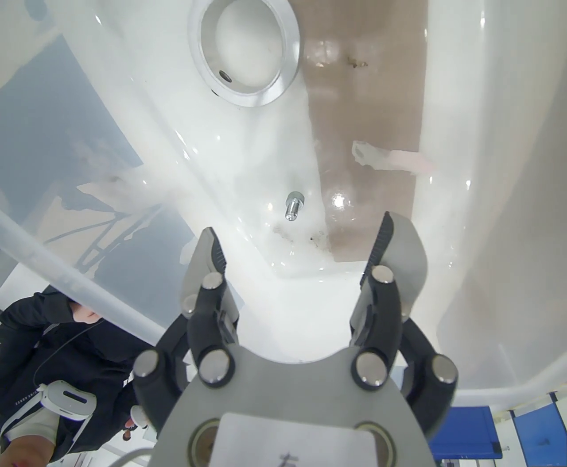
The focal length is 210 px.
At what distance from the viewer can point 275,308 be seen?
0.27m

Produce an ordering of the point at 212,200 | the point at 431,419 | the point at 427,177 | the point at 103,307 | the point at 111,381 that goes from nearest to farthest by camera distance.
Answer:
the point at 431,419
the point at 103,307
the point at 427,177
the point at 212,200
the point at 111,381

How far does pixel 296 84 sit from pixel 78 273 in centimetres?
13.0

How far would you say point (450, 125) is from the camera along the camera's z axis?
111mm

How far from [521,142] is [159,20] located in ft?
0.65

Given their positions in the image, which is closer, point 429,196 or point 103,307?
point 103,307

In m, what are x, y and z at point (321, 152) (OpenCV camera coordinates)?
(0.019, -0.042, 0.129)

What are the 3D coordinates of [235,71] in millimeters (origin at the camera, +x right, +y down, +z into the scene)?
(-28, -76, 105)

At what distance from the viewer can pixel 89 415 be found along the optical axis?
58.8 cm

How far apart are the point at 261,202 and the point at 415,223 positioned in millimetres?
114

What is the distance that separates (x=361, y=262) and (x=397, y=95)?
0.13 metres

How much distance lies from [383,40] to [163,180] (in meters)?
0.16

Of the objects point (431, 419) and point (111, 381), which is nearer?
point (431, 419)

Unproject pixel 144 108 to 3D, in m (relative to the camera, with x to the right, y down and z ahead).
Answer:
(-0.089, -0.068, 0.121)

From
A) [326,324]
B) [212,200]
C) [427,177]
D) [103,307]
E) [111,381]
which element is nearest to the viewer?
[103,307]

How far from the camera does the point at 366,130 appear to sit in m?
0.12

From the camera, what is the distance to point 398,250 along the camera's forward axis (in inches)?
3.65

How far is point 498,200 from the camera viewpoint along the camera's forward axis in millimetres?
135

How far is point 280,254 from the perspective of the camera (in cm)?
19.7

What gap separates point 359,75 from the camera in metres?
0.10

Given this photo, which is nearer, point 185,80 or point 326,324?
point 185,80

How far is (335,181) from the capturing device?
141 millimetres
